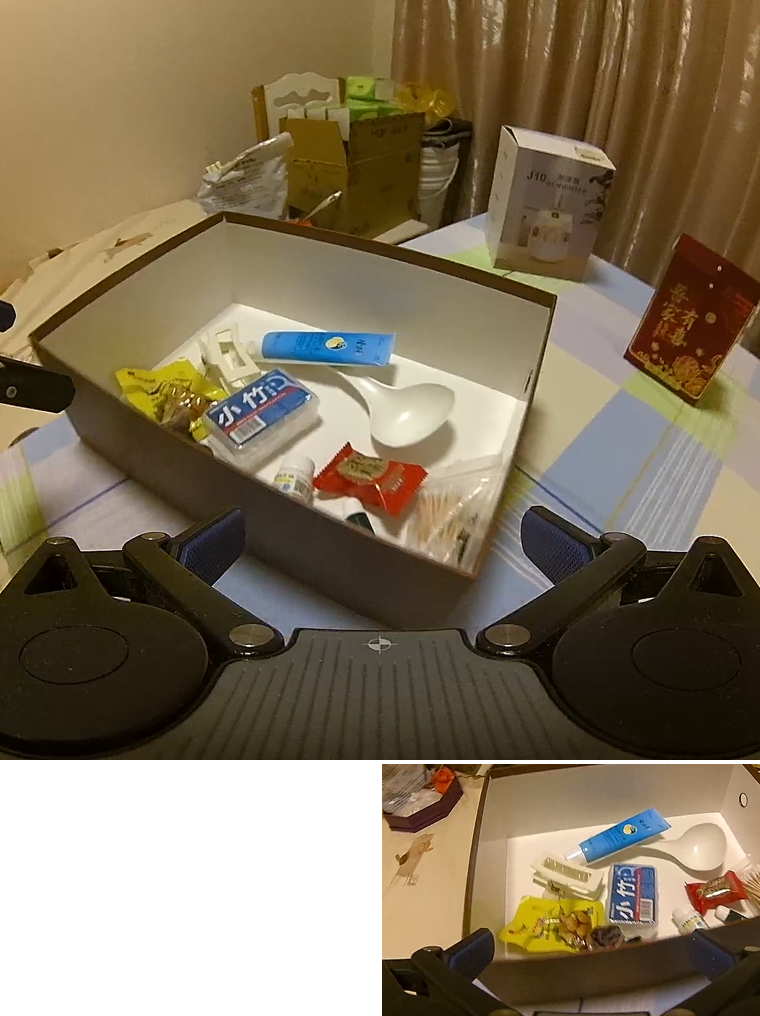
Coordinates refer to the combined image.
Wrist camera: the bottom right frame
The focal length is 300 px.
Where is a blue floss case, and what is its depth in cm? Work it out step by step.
Location: (632, 900)
Opposite edges: (606, 901), (658, 901)
Size in the image = 658 - 606 = 52 px
Real size ≈ 5.5 cm
Distance = focal length · real size / size in the image = 300 · 5.5 / 52 = 31.7 cm
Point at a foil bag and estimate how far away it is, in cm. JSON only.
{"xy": [405, 784], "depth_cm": 87.7}
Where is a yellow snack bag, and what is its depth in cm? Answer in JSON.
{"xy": [550, 924], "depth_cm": 31.1}
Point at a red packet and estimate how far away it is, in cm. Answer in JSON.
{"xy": [716, 892], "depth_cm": 32.1}
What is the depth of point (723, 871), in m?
0.38
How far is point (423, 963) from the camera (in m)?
0.08
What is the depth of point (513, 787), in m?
0.36
